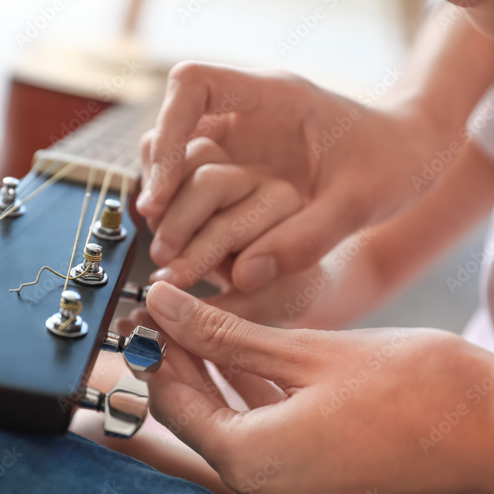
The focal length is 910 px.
> Find the real distance, not the image one, between the tuning peg seen at (120, 406) and the acoustic guitar seen at (20, 296). I need it in m.
About 0.057 metres.
> Depth to the tuning peg seen at (120, 406), please. I need it in m.
About 0.290 metres.
> Is the acoustic guitar nearer the camera than the surface at (128, 183), or is it the reverse?
The acoustic guitar.
> what's the real distance the surface at (128, 183) to the surface at (421, 124)
I need it in m.
About 0.157 metres.
> How much farther away does the surface at (421, 124) sit than the surface at (25, 279) (m)?
About 0.136 metres.
> the surface at (193, 205) further than 0.18 metres from cam
True or false?
True.
> Estimate the distance that separates the surface at (193, 205) and the surface at (25, 279). I need it in m.
About 0.091 metres.
